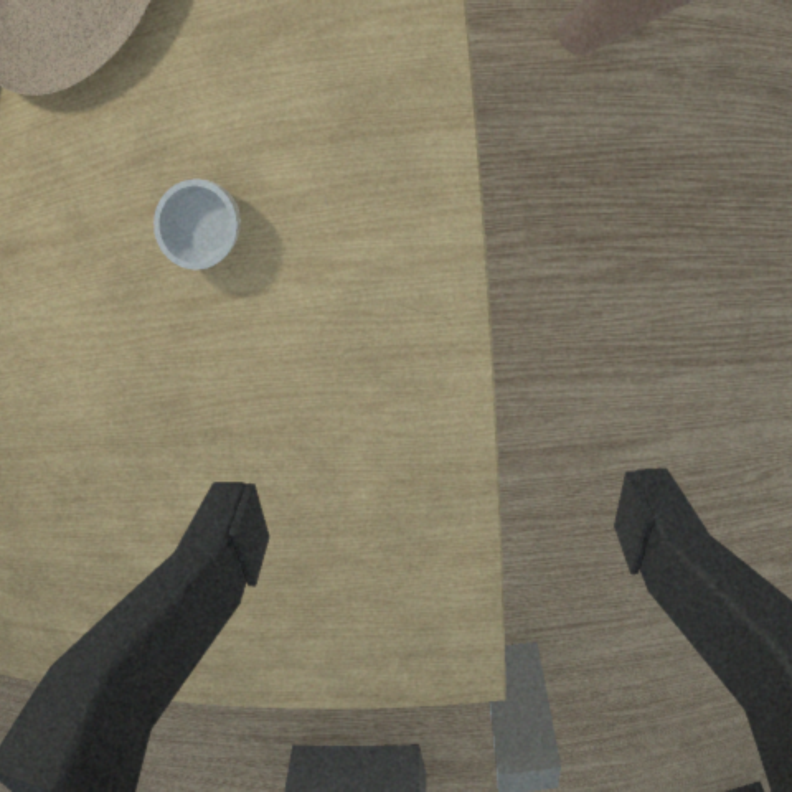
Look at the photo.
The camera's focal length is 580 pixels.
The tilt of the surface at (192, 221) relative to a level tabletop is 0°.
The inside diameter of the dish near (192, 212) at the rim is 5.3cm.
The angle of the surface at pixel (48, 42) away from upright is 90°.
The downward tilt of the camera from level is 65°.
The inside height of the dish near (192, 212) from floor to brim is 2.1cm.
